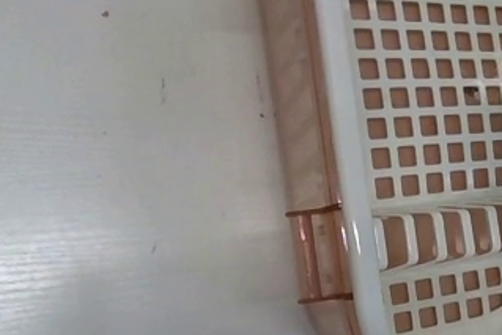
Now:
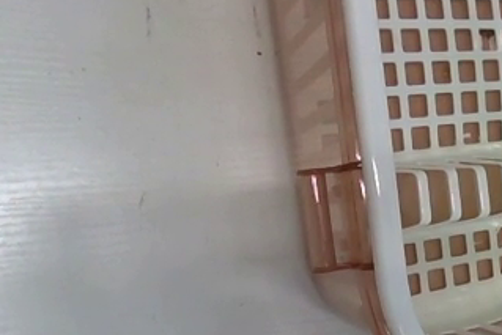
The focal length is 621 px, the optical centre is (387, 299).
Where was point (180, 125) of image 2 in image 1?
[189, 179]
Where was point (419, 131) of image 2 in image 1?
[408, 179]
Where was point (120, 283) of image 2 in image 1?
[132, 323]
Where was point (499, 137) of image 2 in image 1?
[485, 184]
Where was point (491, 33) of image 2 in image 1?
[475, 90]
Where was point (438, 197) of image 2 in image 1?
[424, 238]
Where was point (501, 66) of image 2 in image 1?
[485, 120]
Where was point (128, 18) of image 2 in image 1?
[143, 87]
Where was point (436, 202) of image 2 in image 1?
[423, 242]
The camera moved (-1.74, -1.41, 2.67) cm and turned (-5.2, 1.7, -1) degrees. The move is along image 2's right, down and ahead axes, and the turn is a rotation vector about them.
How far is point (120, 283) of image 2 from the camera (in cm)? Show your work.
Match in image 1: (132, 323)
Lens distortion: small
With the camera's turn undone = (132, 323) rotated by (5.2, -1.7, 1) degrees = (110, 262)
Shift in y = 262 − 283 = -21 px
Pixels from centre = 262 − 299 = -37 px
Depth = (focal length × move down − pixels from centre × move ahead) ÷ shift = (621 × (-1.41) − (-37) × 2.67) ÷ (-21) = (-875.61 − (-98.79)) ÷ (-21) = -776.82 ÷ (-21) = 37.0 cm
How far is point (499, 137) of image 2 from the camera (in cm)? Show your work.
Match in image 1: (485, 184)
Lens distortion: small
With the camera's turn undone = (485, 184) rotated by (5.2, -1.7, 1) degrees = (471, 127)
Shift in x = 471 − 499 = -28 px
Pixels from centre = 471 − 387 = 84 px
Depth = (focal length × move right − pixels from centre × move ahead) ÷ shift = (621 × (-1.74) − 84 × 2.67) ÷ (-28) = (-1080.54 − 224.28) ÷ (-28) = -1304.82 ÷ (-28) = 46.6 cm
